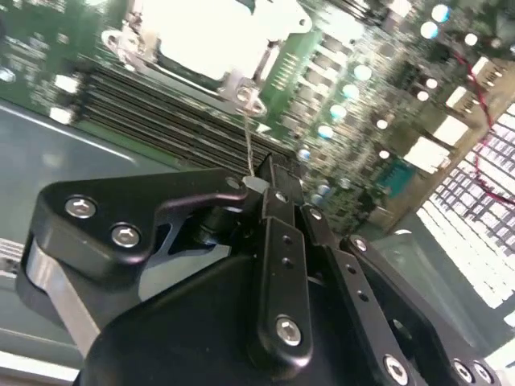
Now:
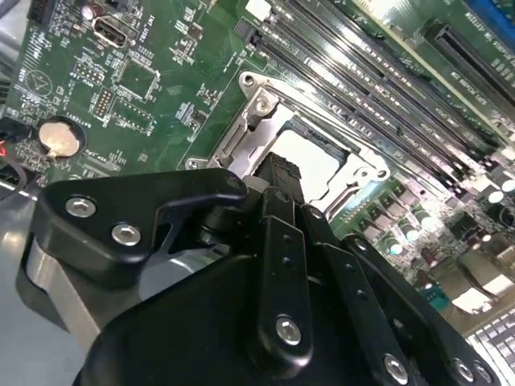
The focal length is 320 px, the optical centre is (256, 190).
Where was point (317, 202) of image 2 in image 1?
[239, 62]
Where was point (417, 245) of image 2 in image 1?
[363, 111]
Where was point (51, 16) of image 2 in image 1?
out of view
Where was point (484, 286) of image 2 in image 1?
[435, 135]
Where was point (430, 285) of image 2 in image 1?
[388, 154]
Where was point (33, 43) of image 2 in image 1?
out of view
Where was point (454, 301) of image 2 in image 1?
[407, 158]
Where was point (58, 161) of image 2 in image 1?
out of view
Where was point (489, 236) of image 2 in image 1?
[433, 81]
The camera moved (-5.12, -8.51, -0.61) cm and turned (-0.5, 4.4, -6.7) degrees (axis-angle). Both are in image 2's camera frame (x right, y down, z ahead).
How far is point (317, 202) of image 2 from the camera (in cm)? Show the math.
In image 1: (239, 62)
Lens distortion: small
Corrected for the turn = (239, 62) rotated by (0.5, -4.4, 6.7) degrees = (230, 56)
Shift in y = 56 - 202 = -146 px
Pixels from centre = 56 - 190 = -134 px
Depth = (focal length * move down - pixels from centre * move ahead) / shift = (320 * (-8.51) - (-134) * (-0.61)) / (-146) = (-2723.2 - 81.74) / (-146) = -2804.94 / (-146) = 19.2 cm
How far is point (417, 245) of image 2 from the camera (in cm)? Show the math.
In image 1: (363, 111)
Lens distortion: small
Corrected for the turn = (363, 111) rotated by (0.5, -4.4, 6.7) degrees = (345, 121)
Shift in y = 121 - 245 = -124 px
Pixels from centre = 121 - 190 = -69 px
Depth = (focal length * move down - pixels from centre * move ahead) / shift = (320 * (-8.51) - (-69) * (-0.61)) / (-124) = (-2723.2 - 42.09) / (-124) = -2765.29 / (-124) = 22.3 cm
